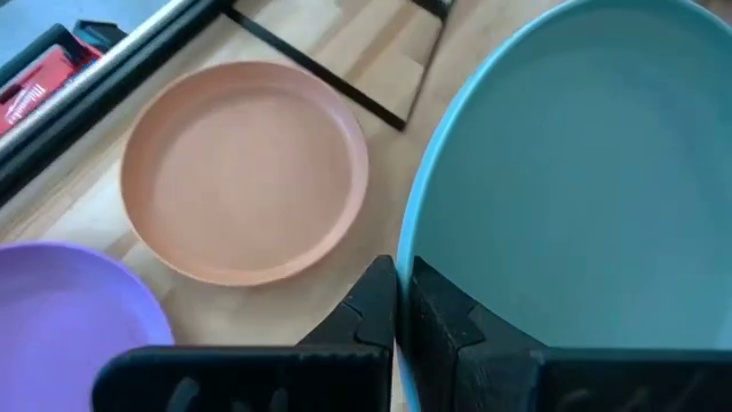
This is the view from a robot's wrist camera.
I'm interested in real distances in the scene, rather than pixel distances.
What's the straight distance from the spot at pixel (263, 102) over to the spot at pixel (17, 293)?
About 22.3 cm
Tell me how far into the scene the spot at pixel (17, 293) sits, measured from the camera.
About 24.9 cm
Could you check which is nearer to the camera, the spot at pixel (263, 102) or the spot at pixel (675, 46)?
The spot at pixel (675, 46)
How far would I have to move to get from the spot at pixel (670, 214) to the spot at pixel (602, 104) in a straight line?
About 5.9 cm
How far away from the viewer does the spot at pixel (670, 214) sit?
About 15.2 cm
